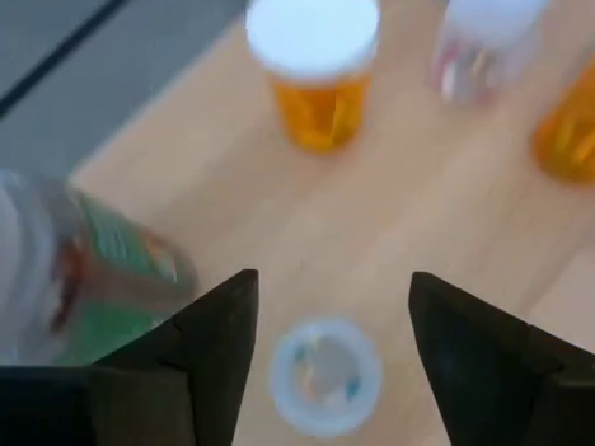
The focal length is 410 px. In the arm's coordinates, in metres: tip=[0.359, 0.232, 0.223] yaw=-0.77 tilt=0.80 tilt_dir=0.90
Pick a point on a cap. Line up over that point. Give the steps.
Cap: at (313, 26)
Going straight down, the gripper lands at: (340, 338)
Error right in the picture ≈ -0.003 m
Error up in the picture ≈ 0.086 m
Picture right, in the arm's axes = (cos(yaw), sin(yaw)) = (cos(-0.77), sin(-0.77)) = (0.718, -0.696)
Picture up, in the arm's axes = (-sin(yaw), cos(yaw)) = (0.696, 0.718)
Move = error right × picture right + error up × picture up = -0.003 × (0.718, -0.696) + 0.086 × (0.696, 0.718) = (0.058, 0.064) m
Goal = tip + move = (0.359, 0.232) + (0.058, 0.064) = (0.417, 0.296) m
Distance to move = √(0.058² + 0.064²) = 0.086 m
Lined up already (within 0.02 m)? 0.086 ≥ 0.02, so no
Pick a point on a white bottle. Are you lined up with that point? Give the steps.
White bottle: at (488, 37)
Going straight down, the gripper lands at: (340, 338)
Error right in the picture ≈ 0.063 m
Error up in the picture ≈ 0.102 m
Picture right, in the arm's axes = (cos(yaw), sin(yaw)) = (cos(-0.77), sin(-0.77)) = (0.718, -0.696)
Picture up, in the arm's axes = (-sin(yaw), cos(yaw)) = (0.696, 0.718)
Move = error right × picture right + error up × picture up = 0.063 × (0.718, -0.696) + 0.102 × (0.696, 0.718) = (0.116, 0.029) m
Goal = tip + move = (0.359, 0.232) + (0.116, 0.029) = (0.475, 0.261) m
Distance to move = √(0.116² + 0.029²) = 0.120 m
Lined up (within 0.02 m)? 0.120 ≥ 0.02, so no
